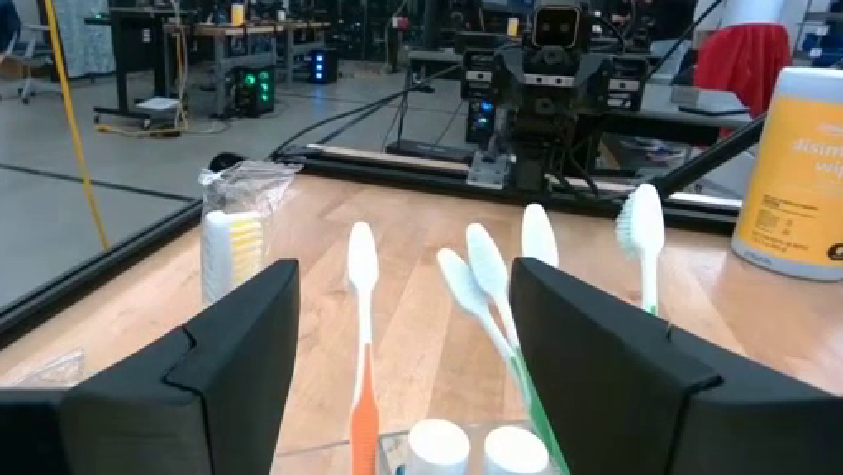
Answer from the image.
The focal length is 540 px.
Prompt: Is my end effector aligned on the white brush located at <538, 234> inside 50 millimetres?
Response: No.

Prompt: What is the current distance between the fingertips and the toothbrush located at <366, 416>? Report lengths in mm. Reply in plain English.
Response: 128 millimetres in a straight line.

Prompt: How far away along the pointing direction is the white brush located at <538, 234> from the gripper fingertips? Report lengths in mm. Reply in plain English.
Response: About 107 millimetres along the axis.

